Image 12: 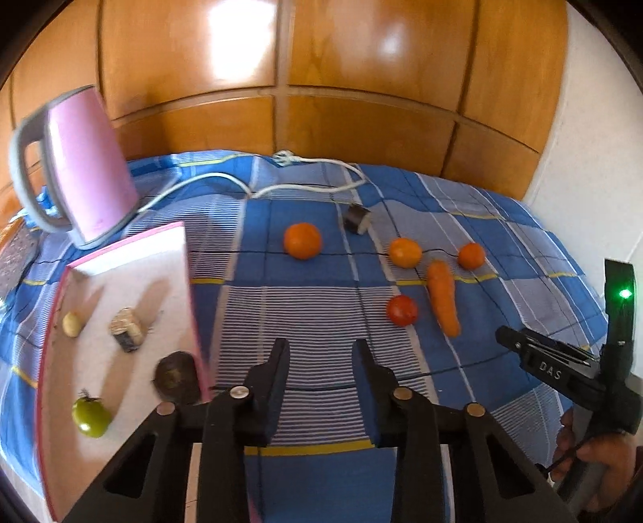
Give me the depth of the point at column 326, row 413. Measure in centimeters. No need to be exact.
16 centimetres
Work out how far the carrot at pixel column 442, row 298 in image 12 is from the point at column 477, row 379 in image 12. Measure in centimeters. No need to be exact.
9 centimetres
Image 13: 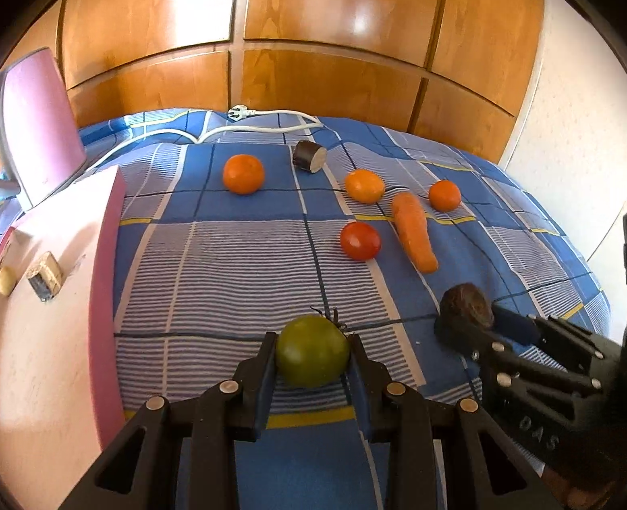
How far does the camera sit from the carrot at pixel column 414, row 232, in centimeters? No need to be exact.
19 centimetres
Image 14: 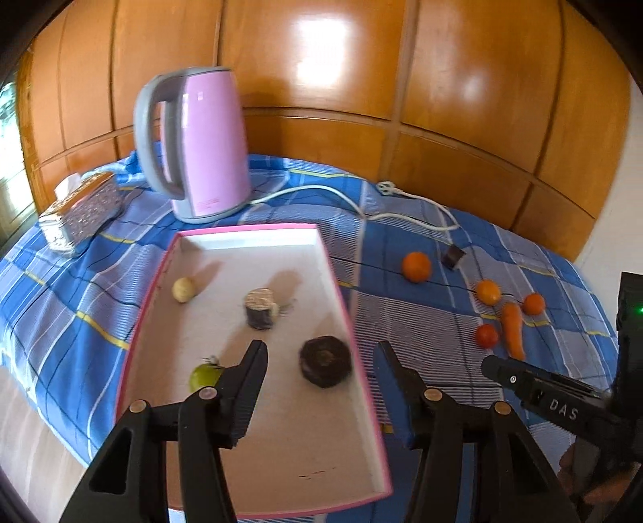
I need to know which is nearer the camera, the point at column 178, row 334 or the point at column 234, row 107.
The point at column 178, row 334
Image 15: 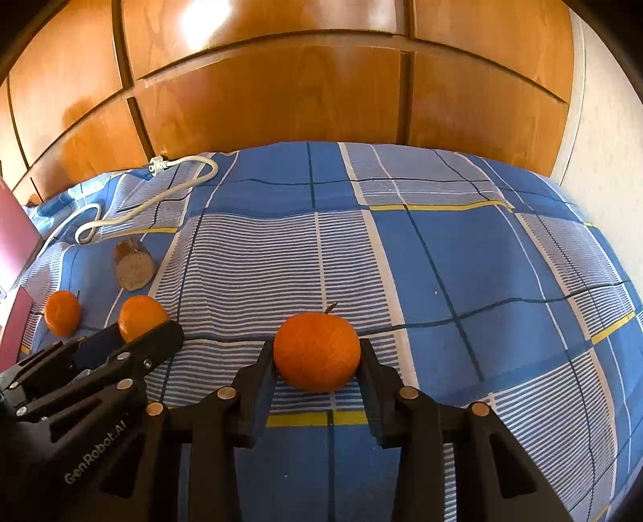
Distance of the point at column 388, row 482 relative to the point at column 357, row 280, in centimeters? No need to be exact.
11 centimetres
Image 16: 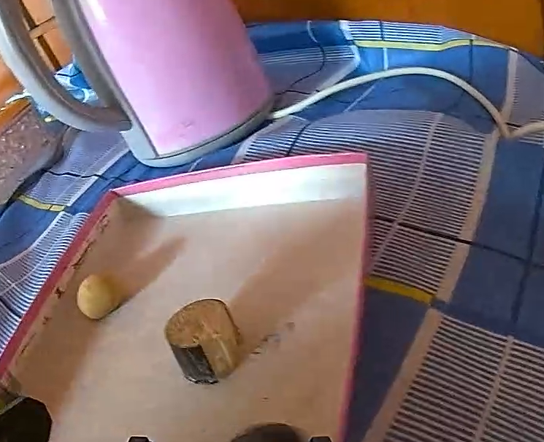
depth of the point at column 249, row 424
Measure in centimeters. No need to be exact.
17 centimetres
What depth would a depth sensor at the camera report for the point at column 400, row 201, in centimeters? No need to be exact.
27 centimetres
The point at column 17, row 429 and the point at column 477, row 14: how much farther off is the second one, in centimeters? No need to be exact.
26 centimetres
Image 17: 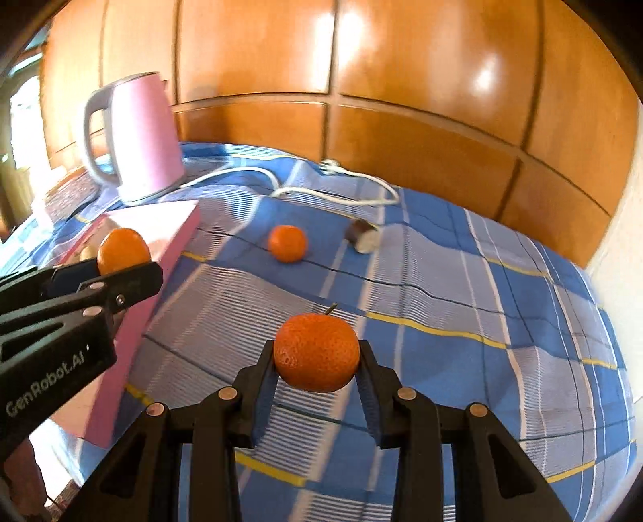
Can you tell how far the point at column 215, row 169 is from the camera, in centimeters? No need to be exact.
45 centimetres
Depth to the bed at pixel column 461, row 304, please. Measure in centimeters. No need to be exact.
24 centimetres
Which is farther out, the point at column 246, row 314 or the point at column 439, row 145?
The point at column 439, row 145
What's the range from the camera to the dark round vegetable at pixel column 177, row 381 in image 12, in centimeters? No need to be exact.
14 centimetres
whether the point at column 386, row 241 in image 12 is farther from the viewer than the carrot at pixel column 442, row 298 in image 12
Yes
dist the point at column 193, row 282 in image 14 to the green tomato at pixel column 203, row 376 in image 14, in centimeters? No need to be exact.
12 centimetres
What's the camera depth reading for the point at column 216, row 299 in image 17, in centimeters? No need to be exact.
22 centimetres
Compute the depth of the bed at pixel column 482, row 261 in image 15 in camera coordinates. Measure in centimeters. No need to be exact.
15 centimetres
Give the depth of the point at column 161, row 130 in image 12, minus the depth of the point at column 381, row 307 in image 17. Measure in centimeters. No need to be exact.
12 centimetres
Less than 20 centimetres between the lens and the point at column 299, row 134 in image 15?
No
